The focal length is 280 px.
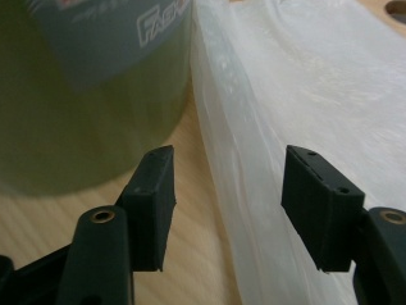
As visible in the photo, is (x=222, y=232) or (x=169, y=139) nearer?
(x=222, y=232)

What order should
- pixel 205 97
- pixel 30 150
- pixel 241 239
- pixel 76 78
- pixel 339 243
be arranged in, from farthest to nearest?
pixel 205 97
pixel 241 239
pixel 30 150
pixel 76 78
pixel 339 243

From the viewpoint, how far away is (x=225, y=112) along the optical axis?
7.18 inches

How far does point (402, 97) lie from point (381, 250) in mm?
178

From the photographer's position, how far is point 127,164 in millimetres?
158

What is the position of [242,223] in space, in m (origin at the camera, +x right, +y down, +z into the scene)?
(0.021, 0.037, 0.145)

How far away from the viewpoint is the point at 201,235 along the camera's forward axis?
142 mm

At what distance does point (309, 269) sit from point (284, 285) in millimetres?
13

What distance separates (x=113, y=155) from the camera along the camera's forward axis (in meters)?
0.14

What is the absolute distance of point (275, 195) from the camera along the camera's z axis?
5.87 inches

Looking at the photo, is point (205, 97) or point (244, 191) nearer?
point (244, 191)

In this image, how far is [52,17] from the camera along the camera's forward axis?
0.08 metres

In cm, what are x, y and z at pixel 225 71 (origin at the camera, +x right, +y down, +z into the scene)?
(1.7, -5.9, 20.2)

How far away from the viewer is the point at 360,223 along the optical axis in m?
0.07

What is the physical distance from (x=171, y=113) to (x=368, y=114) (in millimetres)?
131

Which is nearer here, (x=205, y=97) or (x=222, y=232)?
(x=222, y=232)

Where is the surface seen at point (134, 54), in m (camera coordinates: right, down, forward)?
(-0.026, -0.038, 0.107)

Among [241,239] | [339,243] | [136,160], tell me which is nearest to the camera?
[339,243]

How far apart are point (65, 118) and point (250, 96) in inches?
4.67

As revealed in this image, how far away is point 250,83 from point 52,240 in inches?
6.05

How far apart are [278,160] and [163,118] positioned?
0.07 meters

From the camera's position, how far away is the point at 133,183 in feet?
0.25

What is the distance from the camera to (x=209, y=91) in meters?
0.19
